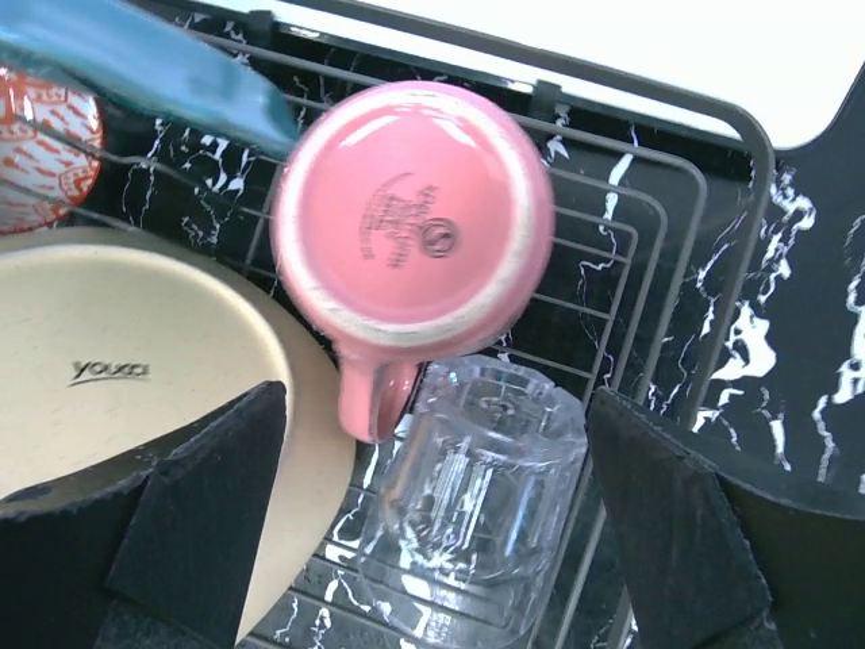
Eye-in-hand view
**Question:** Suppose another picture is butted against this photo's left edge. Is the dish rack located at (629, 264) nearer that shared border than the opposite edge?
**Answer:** No

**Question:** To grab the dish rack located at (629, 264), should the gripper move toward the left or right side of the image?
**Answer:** Right

